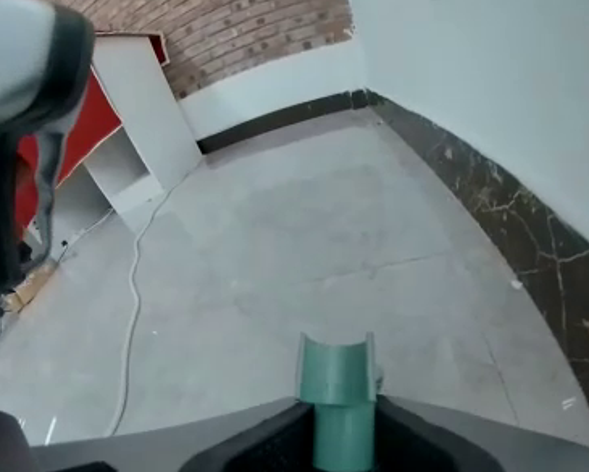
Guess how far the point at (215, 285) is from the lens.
It's 374 mm away.
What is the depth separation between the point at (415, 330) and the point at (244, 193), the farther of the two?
That's about 455 mm.
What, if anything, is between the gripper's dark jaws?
A green, half-pipe-shaped piece is between the jaws.
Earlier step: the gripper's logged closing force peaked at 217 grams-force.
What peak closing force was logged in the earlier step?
217 grams-force
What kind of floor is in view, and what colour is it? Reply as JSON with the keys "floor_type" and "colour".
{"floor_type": "tile", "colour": "light grey"}
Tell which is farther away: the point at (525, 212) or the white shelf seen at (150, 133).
the white shelf seen at (150, 133)
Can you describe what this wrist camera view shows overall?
The camera looks down at a pale tiled floor in the corner of a room, with a brick-patterned section and white walls above a dark, marble-like baseboard. On the left is a piece of red and white furniture with a white cable running along the floor near it. A green, half-pipe-shaped object points forward from the bottom of the view between dark gripper parts.
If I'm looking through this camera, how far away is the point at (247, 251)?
The depth is 420 mm.
